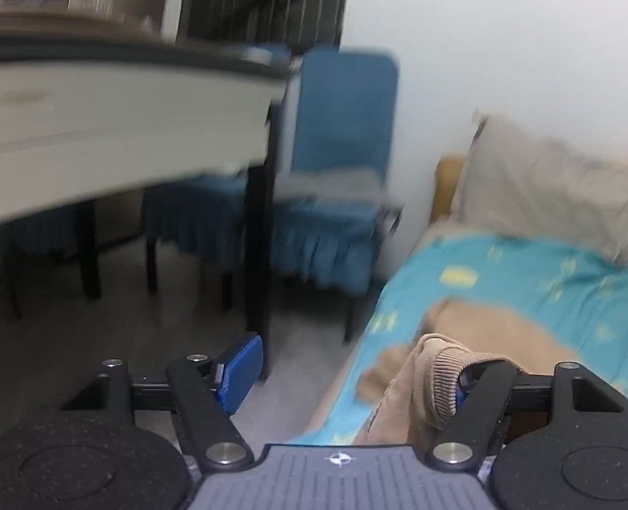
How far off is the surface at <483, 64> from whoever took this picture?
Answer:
1114 mm
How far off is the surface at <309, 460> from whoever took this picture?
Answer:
60 mm
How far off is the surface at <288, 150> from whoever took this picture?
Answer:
1466 mm
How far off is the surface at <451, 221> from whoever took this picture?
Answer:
1104 mm
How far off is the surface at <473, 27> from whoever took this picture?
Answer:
1085 mm
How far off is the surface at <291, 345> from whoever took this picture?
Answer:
1148 mm
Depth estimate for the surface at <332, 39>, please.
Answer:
1372 mm
